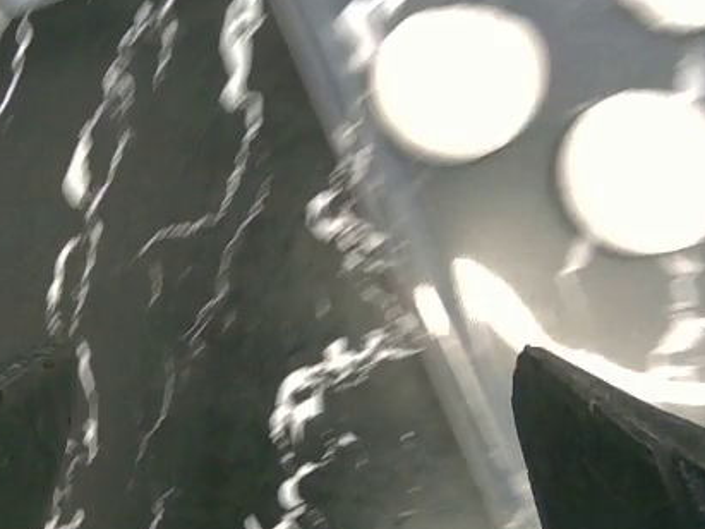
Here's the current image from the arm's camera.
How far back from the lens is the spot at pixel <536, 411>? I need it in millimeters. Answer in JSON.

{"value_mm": 140}

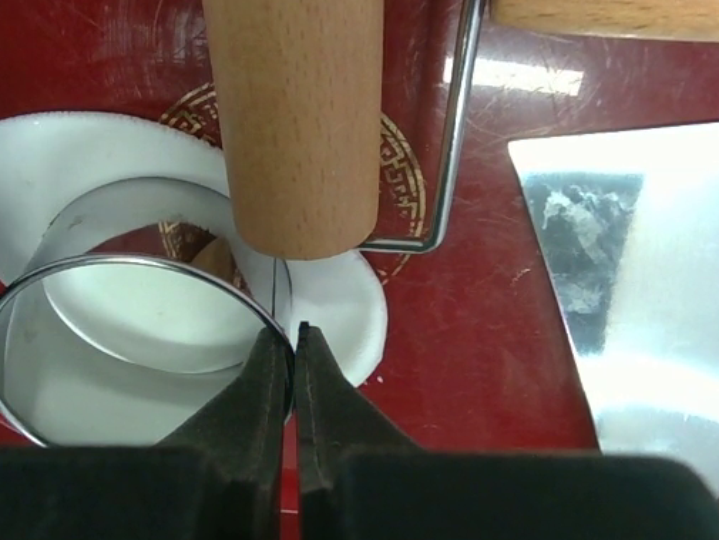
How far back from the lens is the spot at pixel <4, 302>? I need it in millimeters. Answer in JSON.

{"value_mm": 126}

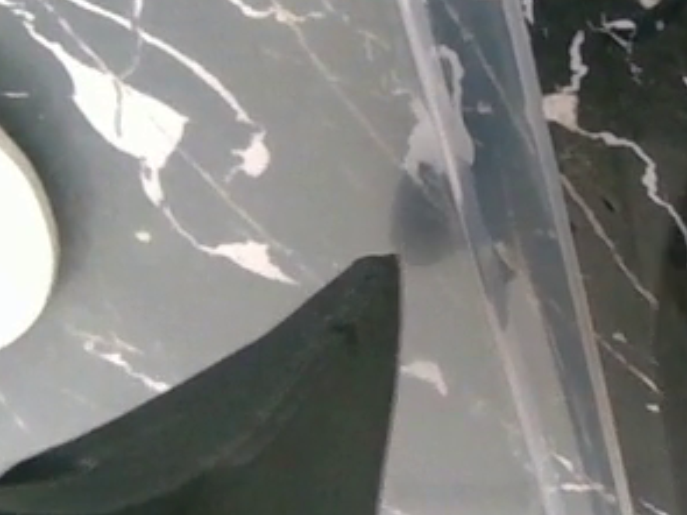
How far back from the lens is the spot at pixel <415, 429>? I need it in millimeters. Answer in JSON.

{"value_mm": 183}

